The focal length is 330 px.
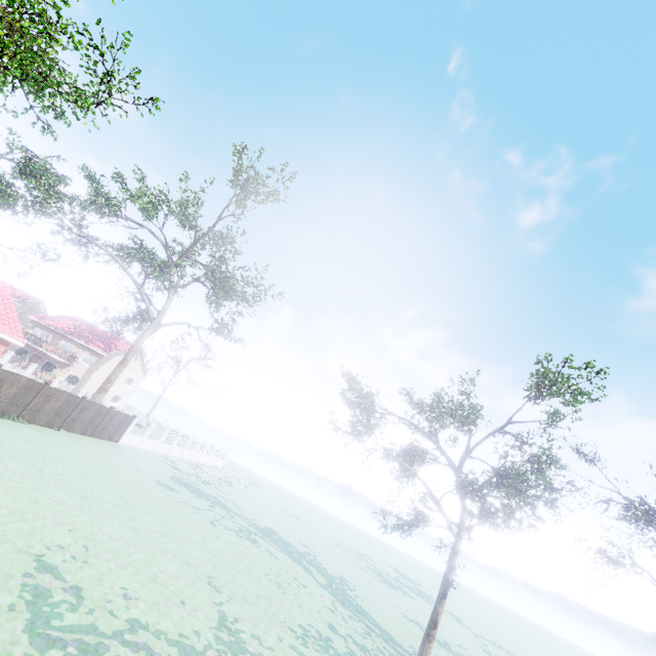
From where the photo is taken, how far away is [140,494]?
17641 millimetres

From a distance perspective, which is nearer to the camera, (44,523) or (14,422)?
(44,523)

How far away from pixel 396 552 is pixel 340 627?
6065 cm

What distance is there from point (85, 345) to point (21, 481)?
3767 cm

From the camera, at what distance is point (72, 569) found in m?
8.56

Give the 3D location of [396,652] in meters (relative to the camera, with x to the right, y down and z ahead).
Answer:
(3.07, 14.61, 14.77)

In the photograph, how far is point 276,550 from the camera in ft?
67.0

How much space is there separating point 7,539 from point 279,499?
4845 cm

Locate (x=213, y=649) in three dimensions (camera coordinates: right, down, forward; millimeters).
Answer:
(-2896, 8144, 8312)

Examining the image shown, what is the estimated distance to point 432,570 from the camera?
2640 inches

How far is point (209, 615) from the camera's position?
970cm

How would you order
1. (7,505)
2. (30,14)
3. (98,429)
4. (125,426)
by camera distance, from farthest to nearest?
(125,426), (98,429), (30,14), (7,505)

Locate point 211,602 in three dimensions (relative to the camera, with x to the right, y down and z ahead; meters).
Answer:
(-3.72, 8.78, 10.50)

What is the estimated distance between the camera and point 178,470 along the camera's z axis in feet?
103

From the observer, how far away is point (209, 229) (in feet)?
130

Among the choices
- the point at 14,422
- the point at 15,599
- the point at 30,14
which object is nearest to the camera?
the point at 15,599

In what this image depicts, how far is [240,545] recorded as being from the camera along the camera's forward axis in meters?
17.7

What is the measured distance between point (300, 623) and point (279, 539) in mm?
12502

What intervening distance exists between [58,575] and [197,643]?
381cm

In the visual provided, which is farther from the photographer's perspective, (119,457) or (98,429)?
(98,429)

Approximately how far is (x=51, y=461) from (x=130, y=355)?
23961mm

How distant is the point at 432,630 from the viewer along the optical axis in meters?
14.6

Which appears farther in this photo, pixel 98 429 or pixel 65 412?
pixel 98 429
